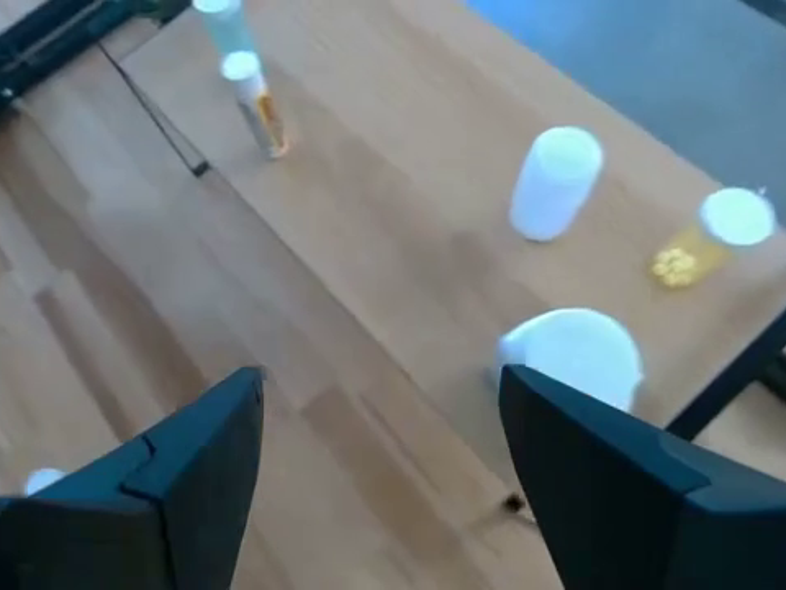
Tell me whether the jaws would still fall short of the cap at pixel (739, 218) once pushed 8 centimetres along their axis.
Yep.

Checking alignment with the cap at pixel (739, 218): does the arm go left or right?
Right.

